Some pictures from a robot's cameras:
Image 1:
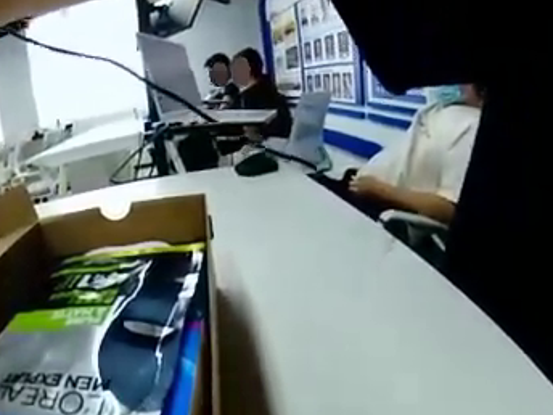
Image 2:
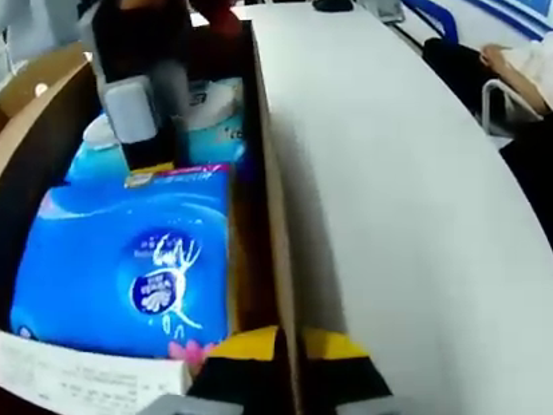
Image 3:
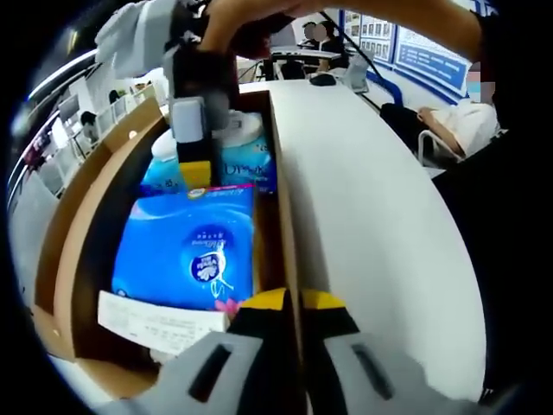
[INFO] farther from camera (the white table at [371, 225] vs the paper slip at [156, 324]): The white table
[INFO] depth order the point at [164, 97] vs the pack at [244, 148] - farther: The point at [164, 97]
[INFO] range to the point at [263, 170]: 15 centimetres
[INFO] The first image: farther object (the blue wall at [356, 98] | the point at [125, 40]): The point at [125, 40]
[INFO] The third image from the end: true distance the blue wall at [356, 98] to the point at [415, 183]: 147 centimetres
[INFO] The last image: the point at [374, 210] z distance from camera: 19 centimetres
